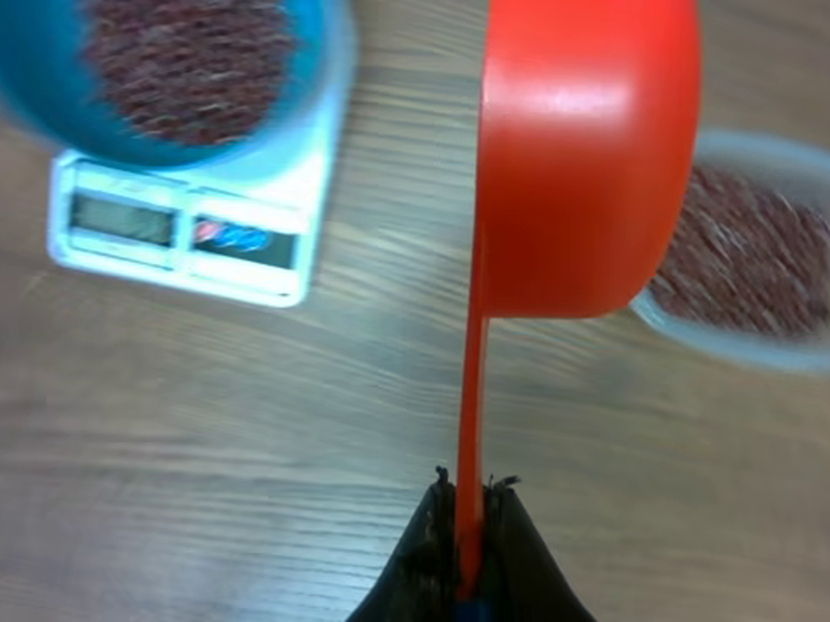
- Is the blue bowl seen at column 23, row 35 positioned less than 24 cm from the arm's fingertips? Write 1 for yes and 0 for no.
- 0
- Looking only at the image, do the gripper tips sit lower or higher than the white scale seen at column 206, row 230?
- lower
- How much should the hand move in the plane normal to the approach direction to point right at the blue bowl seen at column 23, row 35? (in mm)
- left: 228 mm / up: 80 mm
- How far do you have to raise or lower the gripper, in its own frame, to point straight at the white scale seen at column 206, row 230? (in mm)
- down: 27 mm
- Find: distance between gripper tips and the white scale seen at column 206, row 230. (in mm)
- 311 mm
